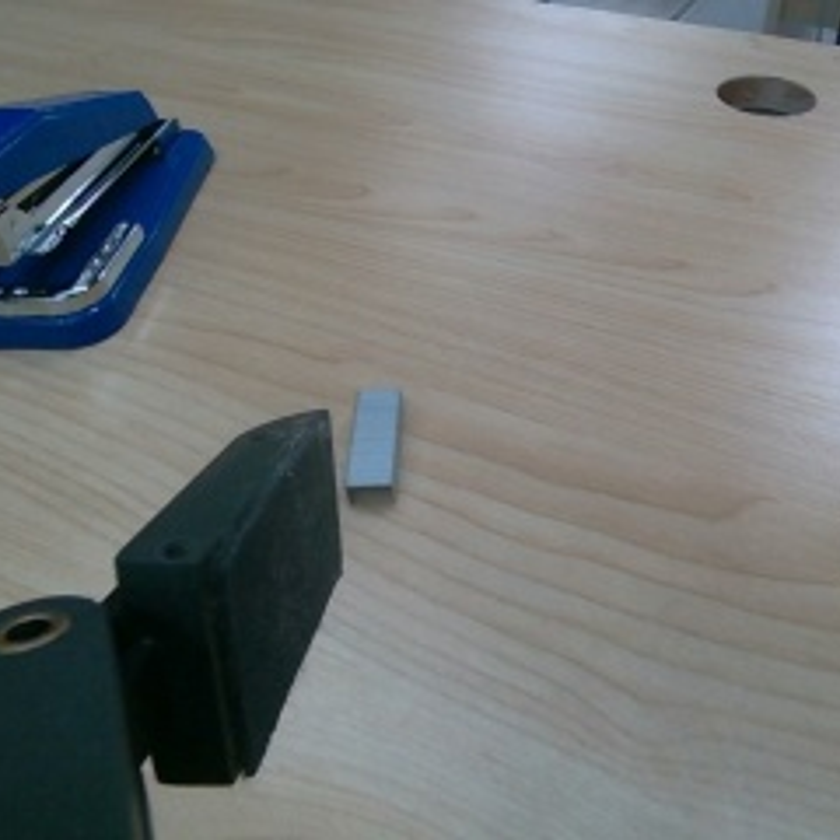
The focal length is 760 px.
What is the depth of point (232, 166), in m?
0.331
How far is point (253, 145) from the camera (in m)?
0.344
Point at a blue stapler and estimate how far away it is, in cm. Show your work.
Position in the image: (61, 180)
Opposite edges: (45, 99), (79, 345)
Size in pixels = √((79 − 45)² + (345 − 99)²) = 248 px
Physical size ≈ 8.0 cm
Depth = focal length × physical size ÷ size in pixels = 760 × 8.0 ÷ 248 = 24.5 cm
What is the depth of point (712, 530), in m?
0.196
